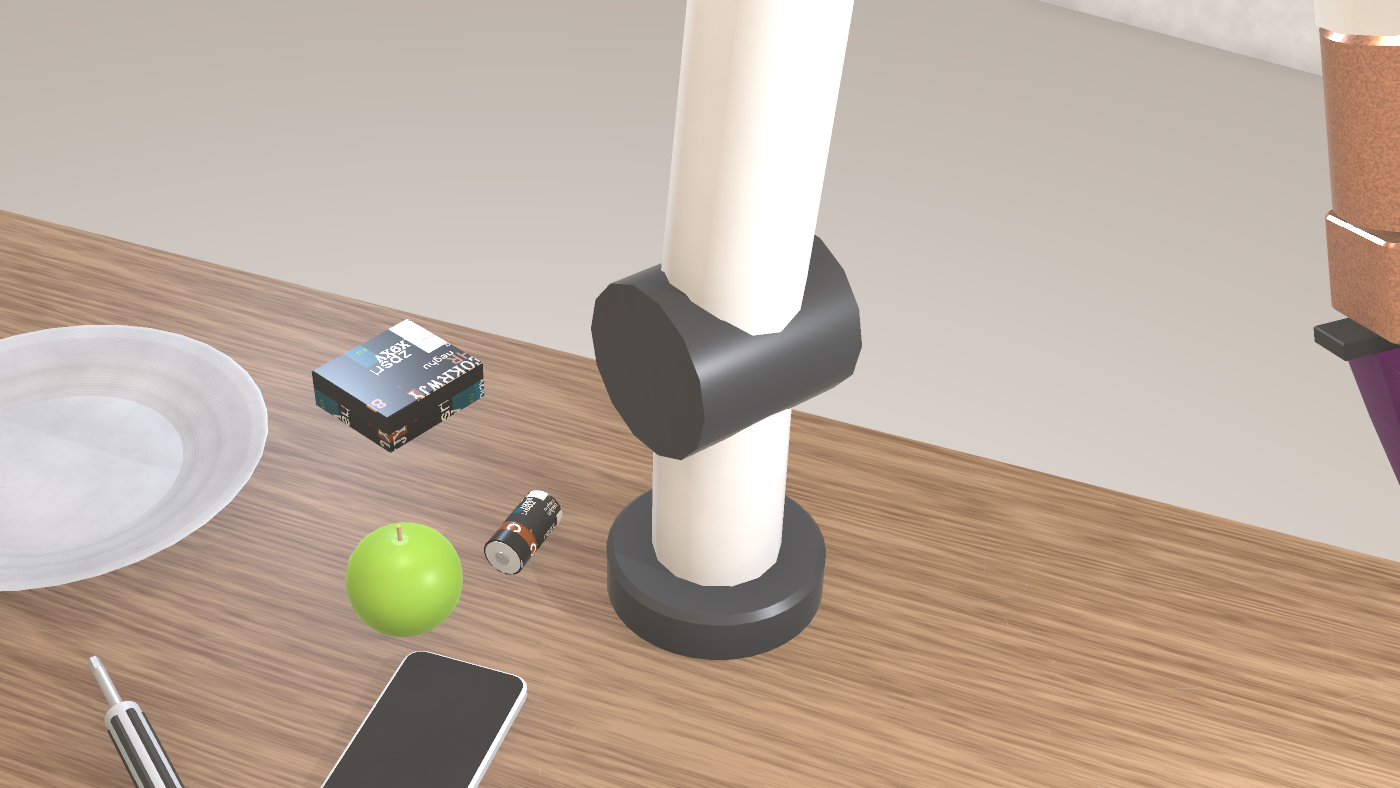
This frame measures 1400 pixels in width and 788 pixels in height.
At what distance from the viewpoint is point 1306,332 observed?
106.94 inches

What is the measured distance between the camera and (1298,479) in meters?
2.42

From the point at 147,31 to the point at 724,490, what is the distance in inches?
114.65

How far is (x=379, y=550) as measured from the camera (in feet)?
3.04

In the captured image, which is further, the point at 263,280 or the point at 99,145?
the point at 99,145

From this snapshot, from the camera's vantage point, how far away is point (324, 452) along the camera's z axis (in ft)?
3.56

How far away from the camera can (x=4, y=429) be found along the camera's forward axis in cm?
108.7

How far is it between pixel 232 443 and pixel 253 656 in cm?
17.5

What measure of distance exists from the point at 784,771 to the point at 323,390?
415 mm

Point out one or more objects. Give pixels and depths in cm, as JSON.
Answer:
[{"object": "battery", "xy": [523, 532], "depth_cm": 99.3}]

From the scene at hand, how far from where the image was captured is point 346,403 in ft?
3.59

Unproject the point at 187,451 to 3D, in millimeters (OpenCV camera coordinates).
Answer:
(-325, 36, 1074)

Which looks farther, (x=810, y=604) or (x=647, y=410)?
(x=810, y=604)

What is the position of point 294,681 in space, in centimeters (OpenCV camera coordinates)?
(-22.2, 15.8, 92.8)

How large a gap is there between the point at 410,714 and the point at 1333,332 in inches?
21.46

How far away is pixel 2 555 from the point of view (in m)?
0.99

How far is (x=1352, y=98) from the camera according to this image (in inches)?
19.55

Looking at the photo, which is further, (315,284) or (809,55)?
(315,284)
